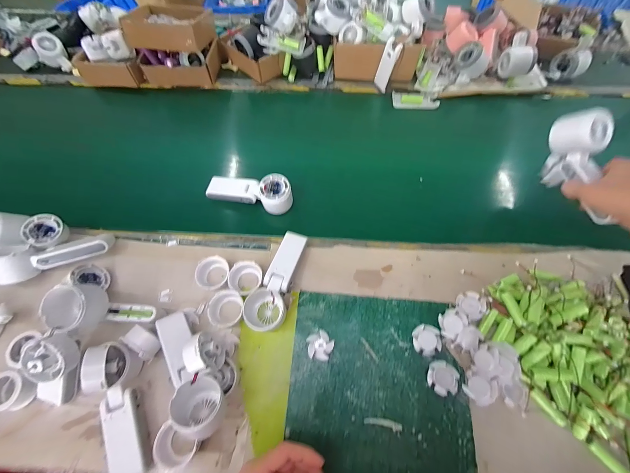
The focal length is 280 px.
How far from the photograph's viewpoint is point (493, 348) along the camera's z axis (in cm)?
39.2

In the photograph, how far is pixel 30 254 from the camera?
44.0 centimetres

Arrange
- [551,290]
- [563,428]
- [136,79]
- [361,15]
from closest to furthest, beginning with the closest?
[563,428] < [551,290] < [361,15] < [136,79]

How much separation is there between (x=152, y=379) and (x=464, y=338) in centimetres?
45.6

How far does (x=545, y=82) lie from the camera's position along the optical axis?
0.633 meters

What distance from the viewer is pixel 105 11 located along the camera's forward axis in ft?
2.379

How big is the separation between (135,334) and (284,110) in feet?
2.077

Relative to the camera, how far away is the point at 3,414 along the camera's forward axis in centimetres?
37.5

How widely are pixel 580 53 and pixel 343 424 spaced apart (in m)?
0.890

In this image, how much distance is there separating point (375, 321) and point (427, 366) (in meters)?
0.093

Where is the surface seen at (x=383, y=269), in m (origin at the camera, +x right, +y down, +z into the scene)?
(0.115, 0.056, 0.467)

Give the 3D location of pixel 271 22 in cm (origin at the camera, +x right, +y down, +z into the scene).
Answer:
(-9.8, -47.8, 61.8)

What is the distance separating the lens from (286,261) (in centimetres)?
44.4

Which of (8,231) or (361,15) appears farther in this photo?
(361,15)

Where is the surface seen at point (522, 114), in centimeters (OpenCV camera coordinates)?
(50.6, -29.7, 67.5)

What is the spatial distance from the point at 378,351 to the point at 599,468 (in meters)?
0.298

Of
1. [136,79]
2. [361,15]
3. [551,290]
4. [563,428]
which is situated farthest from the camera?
[136,79]

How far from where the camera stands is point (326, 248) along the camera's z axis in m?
0.489

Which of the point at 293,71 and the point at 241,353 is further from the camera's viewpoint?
the point at 293,71

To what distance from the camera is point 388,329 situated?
1.399 ft

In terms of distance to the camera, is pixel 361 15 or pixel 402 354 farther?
pixel 361 15

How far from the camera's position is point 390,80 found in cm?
65.7

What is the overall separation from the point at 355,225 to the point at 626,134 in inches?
29.15
